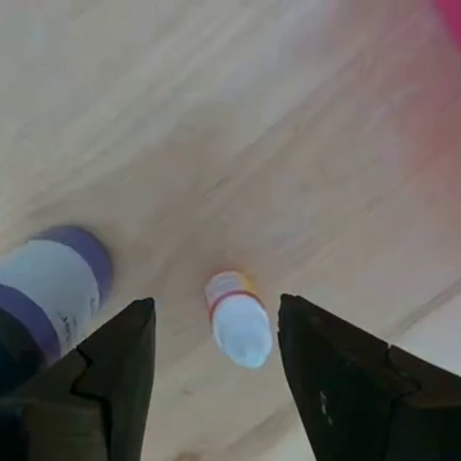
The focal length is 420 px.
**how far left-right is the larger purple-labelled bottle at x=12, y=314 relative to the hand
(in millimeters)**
46 millimeters left

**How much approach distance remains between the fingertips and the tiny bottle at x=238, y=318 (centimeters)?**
1 centimeter

